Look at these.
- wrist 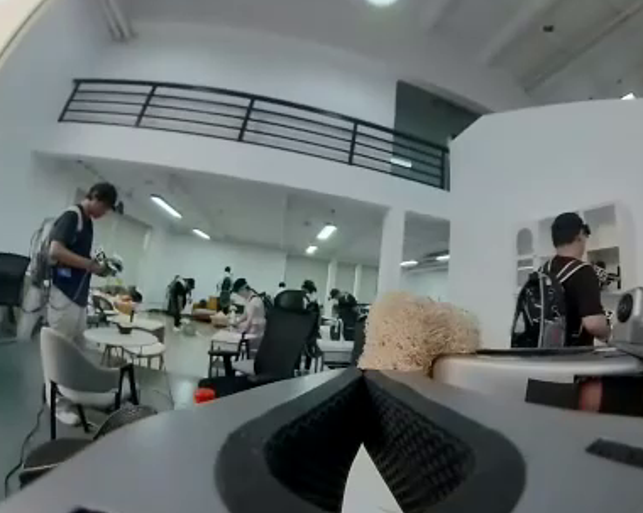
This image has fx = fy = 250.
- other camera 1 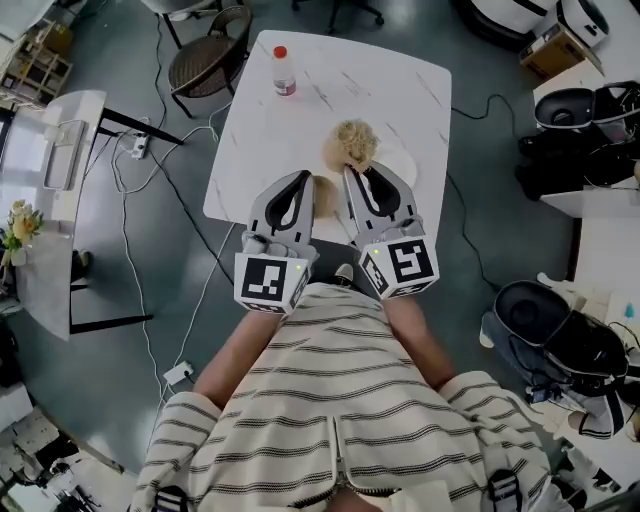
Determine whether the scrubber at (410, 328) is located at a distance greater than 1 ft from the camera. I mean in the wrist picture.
No.

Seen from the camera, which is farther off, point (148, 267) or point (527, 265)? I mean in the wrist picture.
Point (148, 267).

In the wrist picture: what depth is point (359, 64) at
12 ft.

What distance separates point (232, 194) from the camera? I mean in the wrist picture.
13 ft.

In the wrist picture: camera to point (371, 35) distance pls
11 ft.

